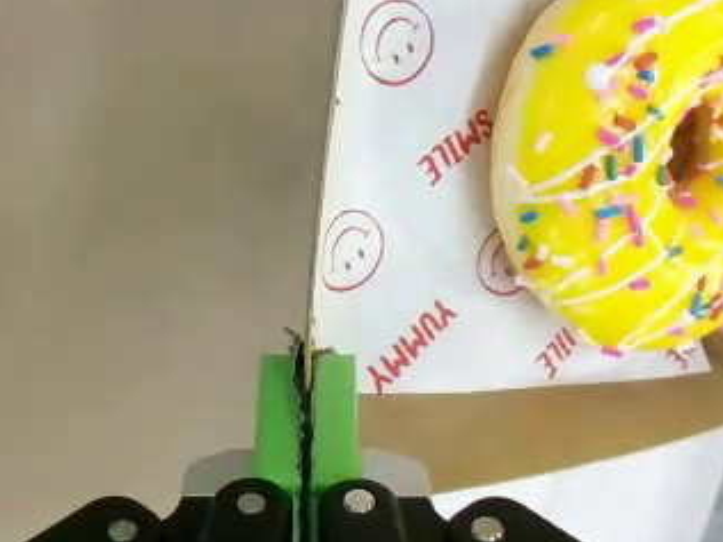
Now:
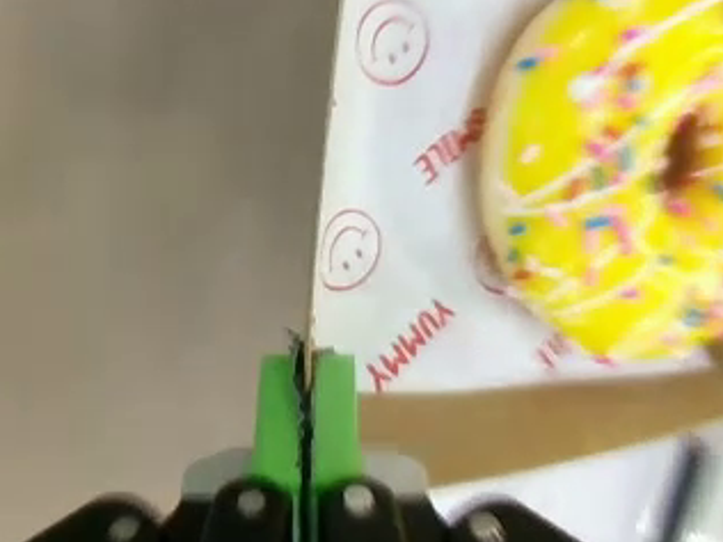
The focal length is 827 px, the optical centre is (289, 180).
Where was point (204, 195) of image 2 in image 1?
[298, 83]
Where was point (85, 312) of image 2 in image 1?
[159, 201]
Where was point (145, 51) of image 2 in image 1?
out of view
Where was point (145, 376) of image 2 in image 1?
[216, 280]
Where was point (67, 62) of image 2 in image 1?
out of view
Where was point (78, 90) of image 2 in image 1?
out of view
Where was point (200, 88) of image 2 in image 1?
out of view
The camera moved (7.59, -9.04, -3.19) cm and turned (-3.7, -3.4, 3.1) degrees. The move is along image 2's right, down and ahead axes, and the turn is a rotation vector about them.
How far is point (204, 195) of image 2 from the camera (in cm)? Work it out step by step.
In image 1: (298, 83)
Lens distortion: small
Without the rotation = (298, 83) rotated by (3.7, 3.4, -3.1) degrees = (341, 26)
Shift in y = 26 - 195 = -169 px
Pixels from centre = 26 - 180 = -154 px
Depth = (focal length × move down - pixels from centre × move ahead) / shift = (827 × (-9.04) - (-154) × (-3.19)) / (-169) = (-7476.08 - 491.26) / (-169) = -7967.34 / (-169) = 47.1 cm
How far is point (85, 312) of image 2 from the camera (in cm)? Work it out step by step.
In image 1: (159, 201)
Lens distortion: small
Without the rotation = (159, 201) rotated by (3.7, 3.4, -3.1) degrees = (209, 153)
Shift in y = 153 - 312 = -159 px
Pixels from centre = 153 - 180 = -27 px
Depth = (focal length × move down - pixels from centre × move ahead) / shift = (827 × (-9.04) - (-27) × (-3.19)) / (-159) = (-7476.08 - 86.13) / (-159) = -7562.21 / (-159) = 47.6 cm
